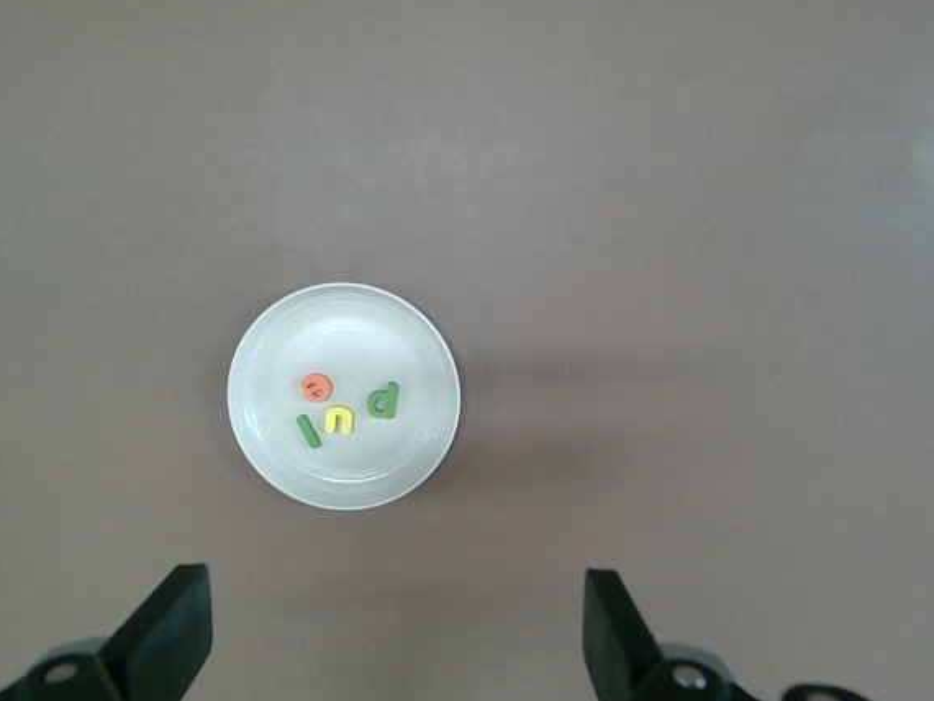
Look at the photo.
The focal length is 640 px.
Check: the plate at 344,377 lies to the left of the end effector? (Y/N)
=> Y
How far should the end effector advance along its axis to be level with the plate at 344,377? Answer in millimetres. No need to be exact. Digits only.
=> 395
